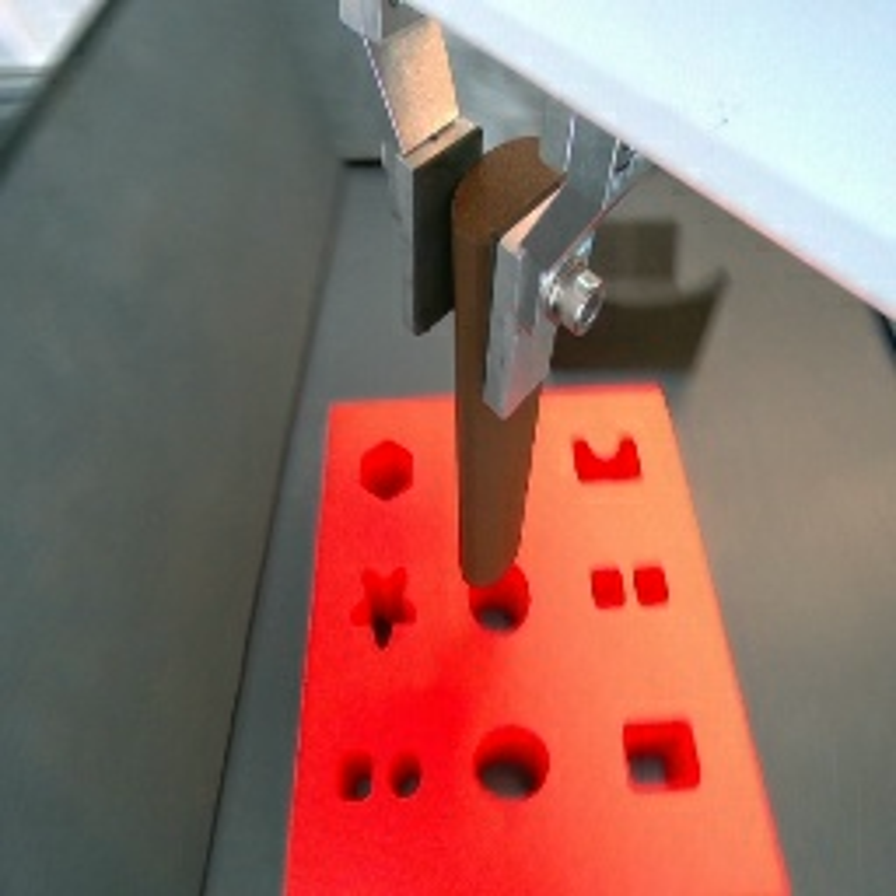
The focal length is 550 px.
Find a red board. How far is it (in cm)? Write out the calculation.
Position in the image: (719, 631)
Endpoints: (309, 640), (726, 640)
Span in pixels = 726 − 309 = 417 px
Physical span ≈ 22.8 cm
Depth = focal length × physical span / span in pixels = 550 × 22.8 / 417 = 30.1 cm
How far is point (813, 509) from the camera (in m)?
0.39
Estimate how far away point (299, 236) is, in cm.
50.1
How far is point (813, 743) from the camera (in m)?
0.32
